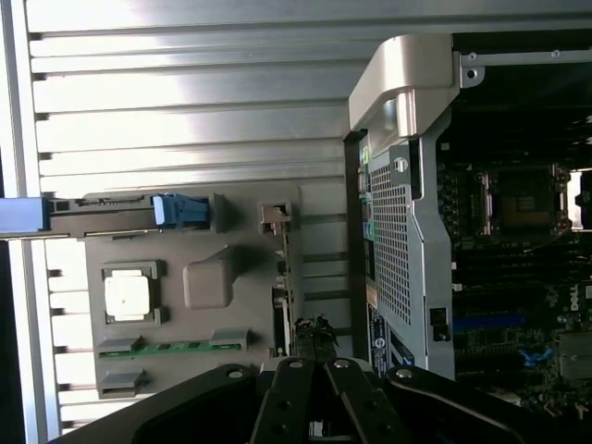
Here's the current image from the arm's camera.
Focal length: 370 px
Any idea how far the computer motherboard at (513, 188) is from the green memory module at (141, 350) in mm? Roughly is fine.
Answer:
401mm
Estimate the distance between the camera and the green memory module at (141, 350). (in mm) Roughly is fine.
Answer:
351mm
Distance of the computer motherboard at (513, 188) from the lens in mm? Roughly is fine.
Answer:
361mm
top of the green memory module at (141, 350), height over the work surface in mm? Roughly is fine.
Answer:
34mm
